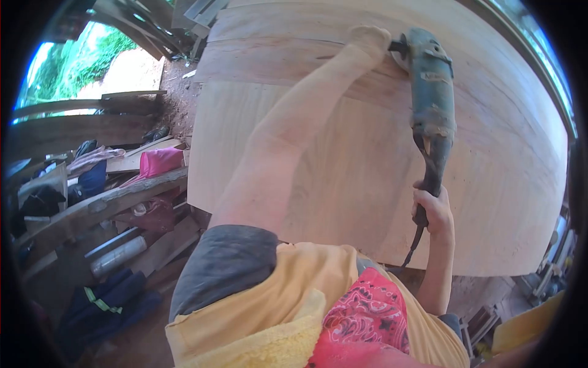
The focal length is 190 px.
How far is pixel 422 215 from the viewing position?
34.1 centimetres

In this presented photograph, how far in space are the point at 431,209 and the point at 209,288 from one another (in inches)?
14.90

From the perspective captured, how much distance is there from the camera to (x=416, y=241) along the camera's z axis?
1.188 ft

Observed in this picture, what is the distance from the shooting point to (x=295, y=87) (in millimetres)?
263

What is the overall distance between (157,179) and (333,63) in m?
1.088

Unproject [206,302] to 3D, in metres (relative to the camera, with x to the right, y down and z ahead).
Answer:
(-0.077, 0.102, 0.126)

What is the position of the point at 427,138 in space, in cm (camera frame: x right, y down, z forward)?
(25.4, -9.0, 28.9)

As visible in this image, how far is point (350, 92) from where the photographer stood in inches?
16.11

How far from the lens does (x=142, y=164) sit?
854 millimetres

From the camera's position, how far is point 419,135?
0.309 m

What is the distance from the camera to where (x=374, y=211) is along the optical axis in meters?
0.457

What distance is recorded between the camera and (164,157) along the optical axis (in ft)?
3.162

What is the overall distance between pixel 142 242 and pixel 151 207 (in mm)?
511

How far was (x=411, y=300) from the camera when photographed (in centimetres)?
22.4

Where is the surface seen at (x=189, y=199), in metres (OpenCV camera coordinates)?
(-0.357, 0.049, 0.568)
